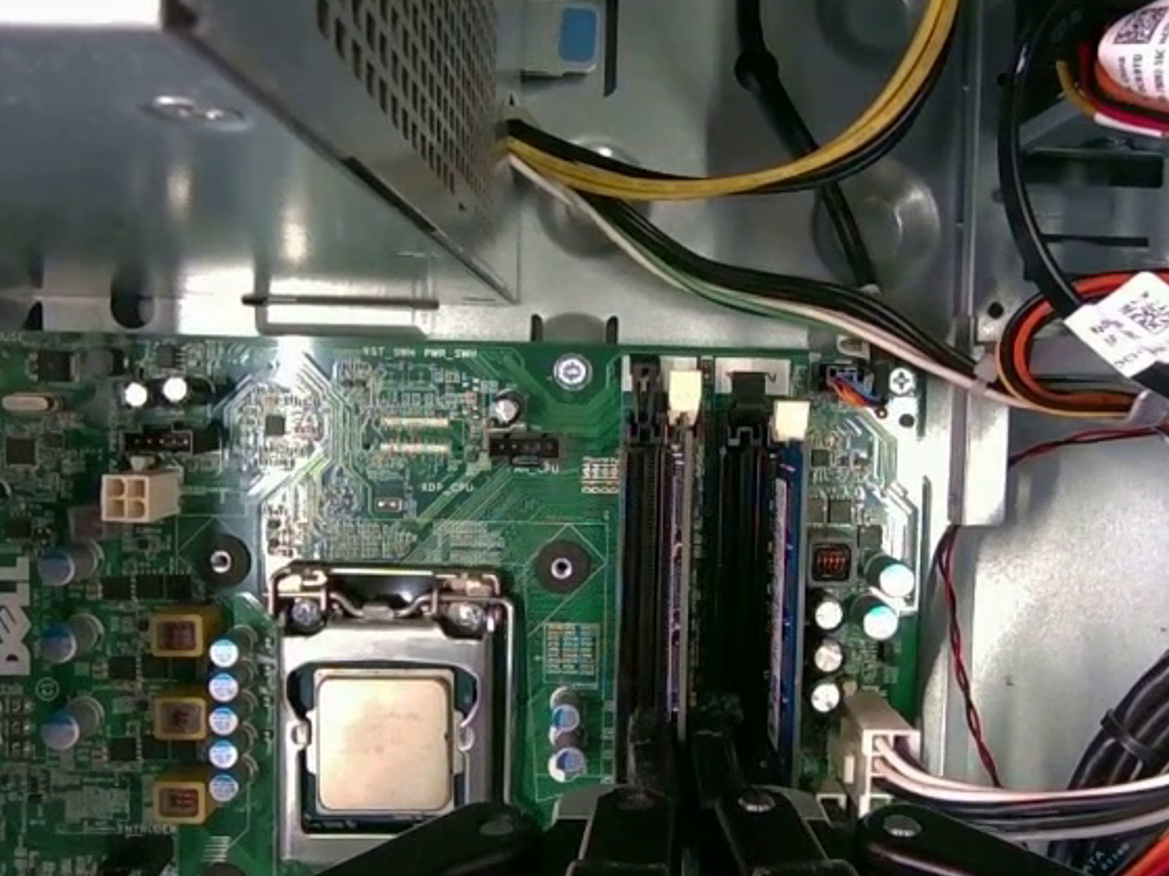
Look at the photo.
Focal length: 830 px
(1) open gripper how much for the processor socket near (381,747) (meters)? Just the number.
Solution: 0.031
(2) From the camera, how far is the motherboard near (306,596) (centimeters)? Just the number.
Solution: 18.1
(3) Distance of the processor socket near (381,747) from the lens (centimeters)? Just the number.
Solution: 18.1
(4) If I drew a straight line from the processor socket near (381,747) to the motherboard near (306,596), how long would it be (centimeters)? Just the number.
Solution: 3.7
